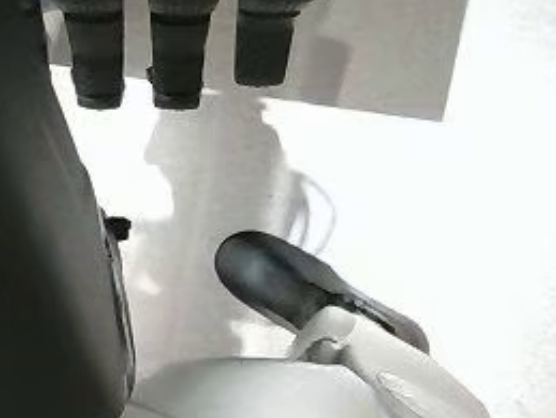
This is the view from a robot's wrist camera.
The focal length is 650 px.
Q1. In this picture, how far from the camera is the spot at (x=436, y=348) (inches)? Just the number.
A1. 26.2

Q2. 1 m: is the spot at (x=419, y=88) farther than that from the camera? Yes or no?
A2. No

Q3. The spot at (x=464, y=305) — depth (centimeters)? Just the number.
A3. 66.1

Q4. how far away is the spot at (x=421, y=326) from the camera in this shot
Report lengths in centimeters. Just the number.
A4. 65.1

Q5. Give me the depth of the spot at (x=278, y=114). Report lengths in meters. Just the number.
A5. 0.661

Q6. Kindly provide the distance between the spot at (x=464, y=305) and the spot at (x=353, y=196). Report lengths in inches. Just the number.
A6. 5.6

